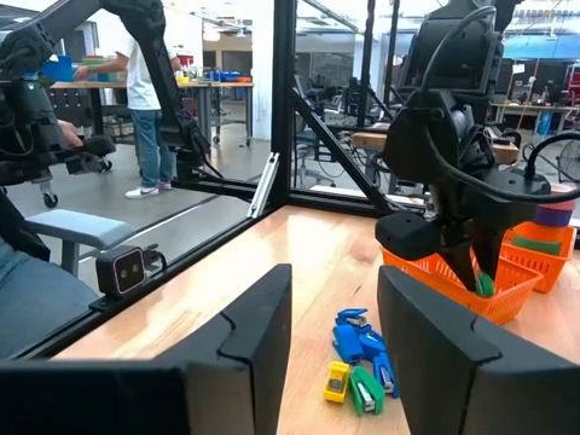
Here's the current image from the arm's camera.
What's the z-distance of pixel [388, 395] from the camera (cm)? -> Approx. 32.5cm.
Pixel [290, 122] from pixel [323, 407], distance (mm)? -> Approx. 585mm.
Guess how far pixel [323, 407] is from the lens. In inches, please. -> Approx. 12.3in.
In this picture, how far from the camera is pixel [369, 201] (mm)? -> Approx. 781mm.
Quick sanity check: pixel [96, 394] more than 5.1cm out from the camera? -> No.
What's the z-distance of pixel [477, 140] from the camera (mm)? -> Approx. 355mm.
